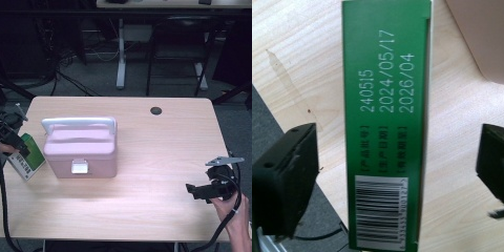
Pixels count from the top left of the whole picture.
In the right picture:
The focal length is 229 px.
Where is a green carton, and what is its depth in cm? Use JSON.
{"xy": [386, 126], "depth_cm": 8.0}
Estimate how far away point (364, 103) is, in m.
0.079
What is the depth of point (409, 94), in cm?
7.7
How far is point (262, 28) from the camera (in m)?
0.209
